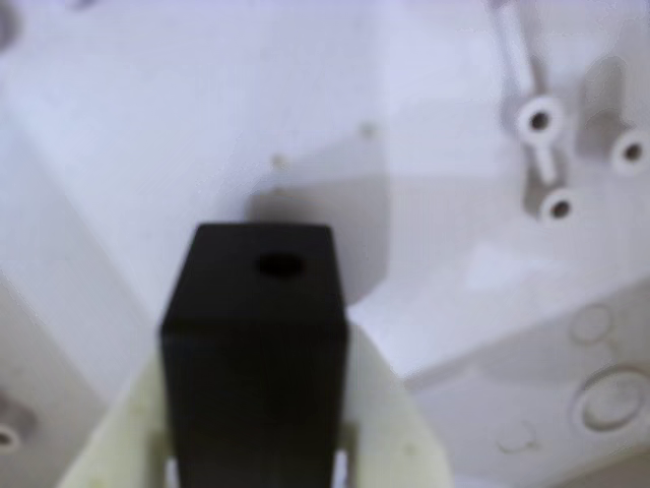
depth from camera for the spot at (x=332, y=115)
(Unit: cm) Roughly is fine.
8 cm.

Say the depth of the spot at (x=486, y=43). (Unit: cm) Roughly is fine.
8 cm.

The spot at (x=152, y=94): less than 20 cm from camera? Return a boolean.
True

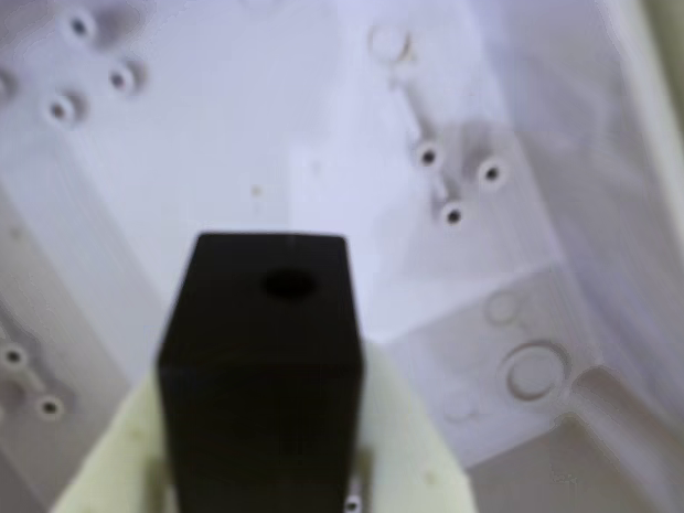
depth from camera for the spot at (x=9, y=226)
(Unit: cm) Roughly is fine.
15 cm.

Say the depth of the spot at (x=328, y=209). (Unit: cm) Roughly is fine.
16 cm.

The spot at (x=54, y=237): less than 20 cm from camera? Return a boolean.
True

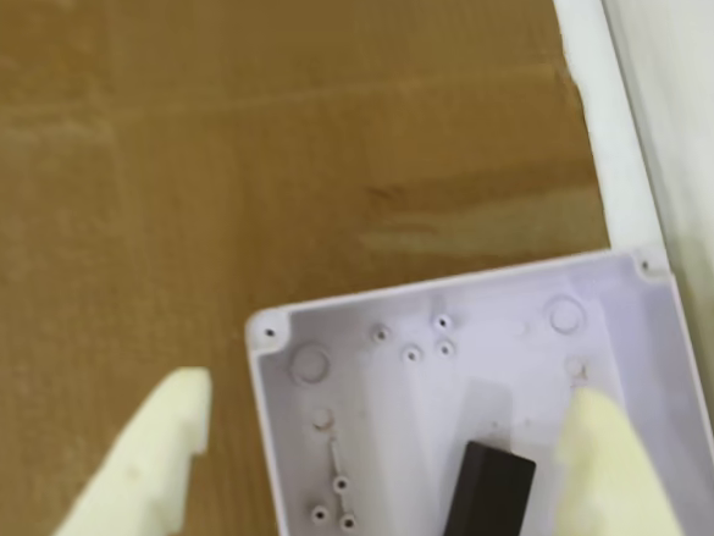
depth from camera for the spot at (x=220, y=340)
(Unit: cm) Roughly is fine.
30 cm.

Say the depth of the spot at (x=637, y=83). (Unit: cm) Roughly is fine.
34 cm.

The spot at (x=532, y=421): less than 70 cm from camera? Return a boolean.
True

